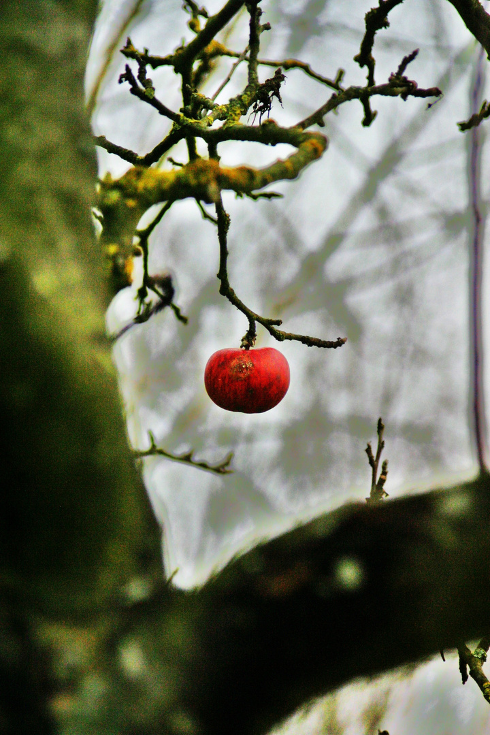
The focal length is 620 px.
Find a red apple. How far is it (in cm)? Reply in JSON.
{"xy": [247, 379], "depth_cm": 50.3}
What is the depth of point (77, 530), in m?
0.36
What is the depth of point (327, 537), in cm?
36.1
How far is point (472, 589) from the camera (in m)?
0.34
